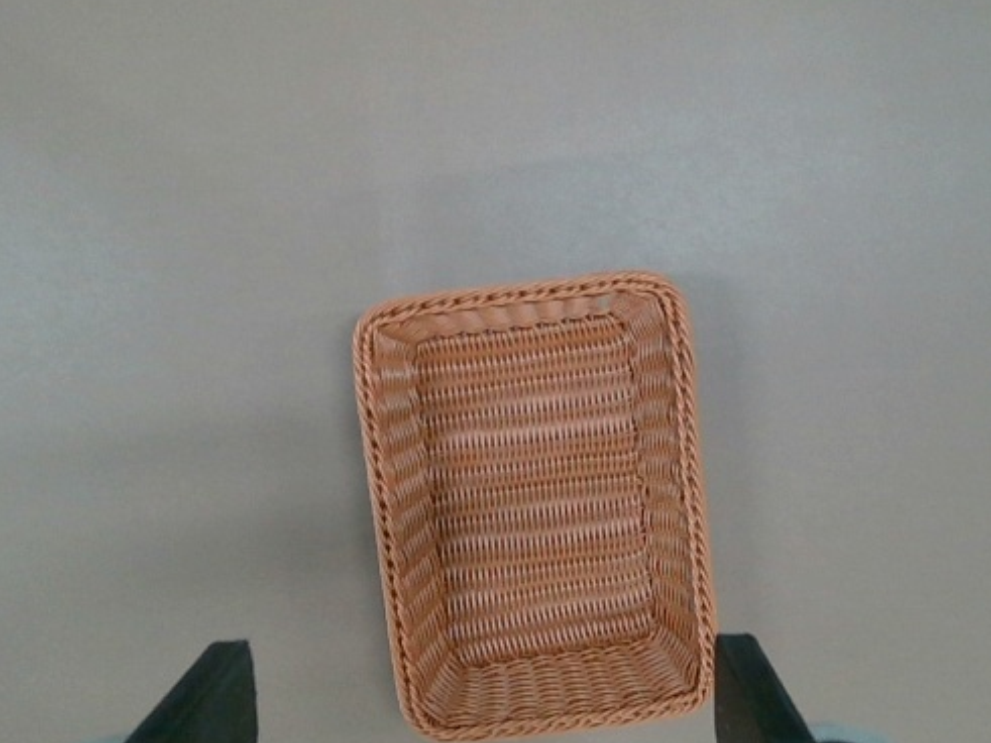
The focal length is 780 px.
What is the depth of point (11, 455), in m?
0.627
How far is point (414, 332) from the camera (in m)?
0.601
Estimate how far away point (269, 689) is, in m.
0.646
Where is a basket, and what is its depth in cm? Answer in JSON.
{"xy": [529, 433], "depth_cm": 62.9}
